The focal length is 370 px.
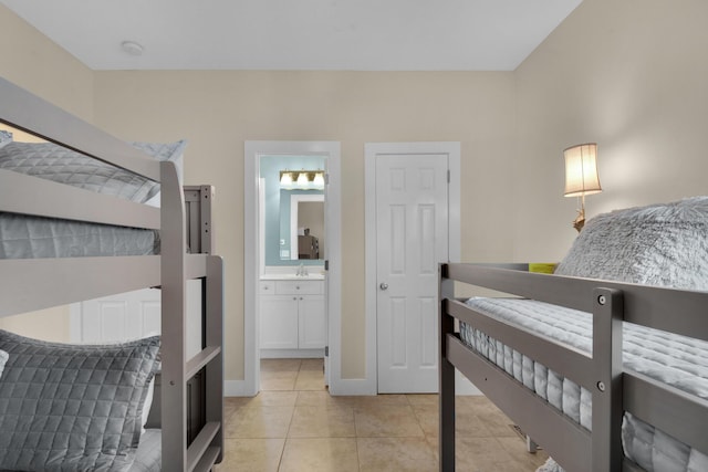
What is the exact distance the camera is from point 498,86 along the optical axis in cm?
312

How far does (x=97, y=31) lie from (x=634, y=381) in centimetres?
334

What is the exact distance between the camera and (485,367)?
1.36 m

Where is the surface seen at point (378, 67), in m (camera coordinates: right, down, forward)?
(0.20, -1.38, 3.04)

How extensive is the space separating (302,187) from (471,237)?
2.20 meters

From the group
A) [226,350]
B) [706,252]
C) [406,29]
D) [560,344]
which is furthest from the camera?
[226,350]

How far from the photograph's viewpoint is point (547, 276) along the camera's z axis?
0.94 meters

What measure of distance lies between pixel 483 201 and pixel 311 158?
215 centimetres

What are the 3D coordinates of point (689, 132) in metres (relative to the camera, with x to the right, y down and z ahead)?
(1.40, -0.44, 1.55)

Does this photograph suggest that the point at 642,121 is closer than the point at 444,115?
Yes

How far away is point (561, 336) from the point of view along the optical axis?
0.96 m

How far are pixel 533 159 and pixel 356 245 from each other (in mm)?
1530

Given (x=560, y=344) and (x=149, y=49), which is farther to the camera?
(x=149, y=49)

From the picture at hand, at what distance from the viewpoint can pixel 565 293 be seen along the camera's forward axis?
855 millimetres

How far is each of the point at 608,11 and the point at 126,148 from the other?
8.03ft

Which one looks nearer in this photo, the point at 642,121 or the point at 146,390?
the point at 146,390

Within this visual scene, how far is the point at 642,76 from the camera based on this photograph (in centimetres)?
179

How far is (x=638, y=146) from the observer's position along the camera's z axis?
1811 mm

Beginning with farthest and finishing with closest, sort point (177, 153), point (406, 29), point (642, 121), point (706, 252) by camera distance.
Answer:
1. point (406, 29)
2. point (642, 121)
3. point (177, 153)
4. point (706, 252)

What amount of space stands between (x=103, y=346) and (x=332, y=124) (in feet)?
7.45

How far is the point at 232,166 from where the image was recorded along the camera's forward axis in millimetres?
3059

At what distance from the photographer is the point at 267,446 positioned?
7.38 ft

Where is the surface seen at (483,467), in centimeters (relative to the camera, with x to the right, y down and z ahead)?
(72, 127, 204)
